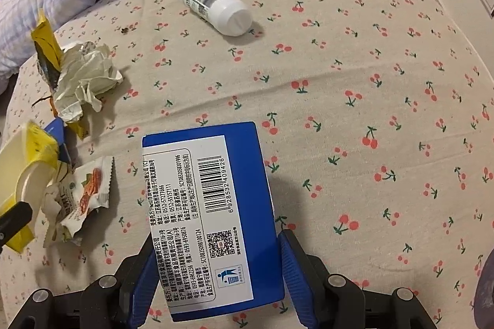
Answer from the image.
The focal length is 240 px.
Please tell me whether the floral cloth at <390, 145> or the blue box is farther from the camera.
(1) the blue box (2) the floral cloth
2
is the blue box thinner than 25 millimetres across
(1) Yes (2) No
2
